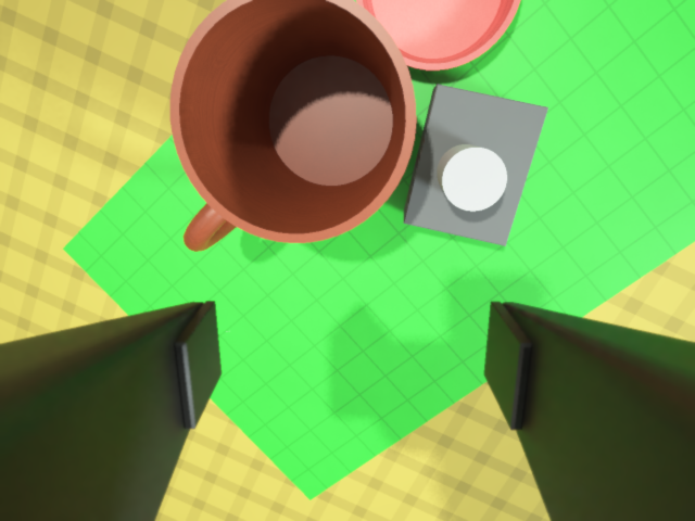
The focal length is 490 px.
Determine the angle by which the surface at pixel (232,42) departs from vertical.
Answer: 3 degrees
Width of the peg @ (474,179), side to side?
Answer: 24 millimetres
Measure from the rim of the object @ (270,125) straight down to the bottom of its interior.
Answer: 91 millimetres
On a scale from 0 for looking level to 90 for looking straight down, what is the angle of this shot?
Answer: 73 degrees
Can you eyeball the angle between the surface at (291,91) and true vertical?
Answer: 90 degrees
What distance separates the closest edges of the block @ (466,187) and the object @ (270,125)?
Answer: 10 millimetres
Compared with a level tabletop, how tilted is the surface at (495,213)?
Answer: 0 degrees
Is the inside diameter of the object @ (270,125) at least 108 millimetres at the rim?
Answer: nope
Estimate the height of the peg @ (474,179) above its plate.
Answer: 33 millimetres
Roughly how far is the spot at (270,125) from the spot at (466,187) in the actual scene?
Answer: 113 millimetres
